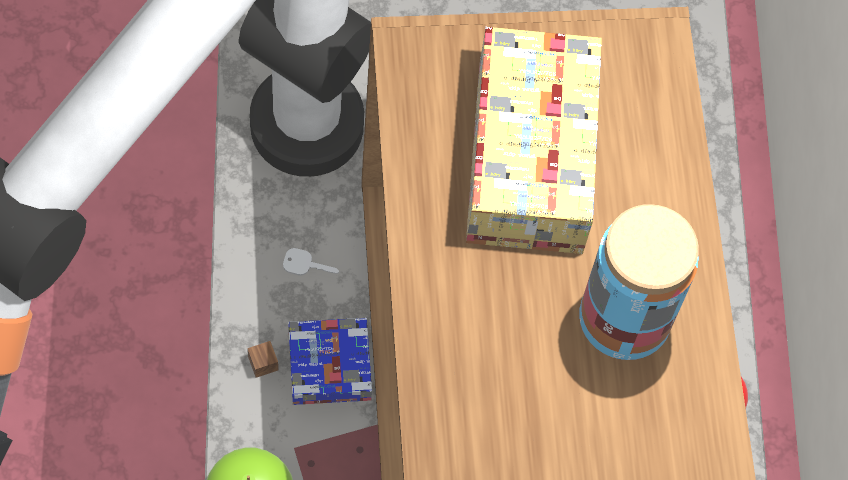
- front-most of the jar near (639,281), the key near (303,263): jar
- camera range to the box near (535,141) (cm): 162
- viewer distance to the spot at (762,235) (cm): 272
- depth to the spot at (745,326) (cm): 199
- farther item, the cube near (263,359) vs the spot at (42,66): spot at (42,66)
- estimated depth of the spot at (199,281) (cm): 264
- distance camera to the spot at (660,11) (cm): 176
- point-to-point distance the box near (535,141)–the jar near (639,281) (cm): 19
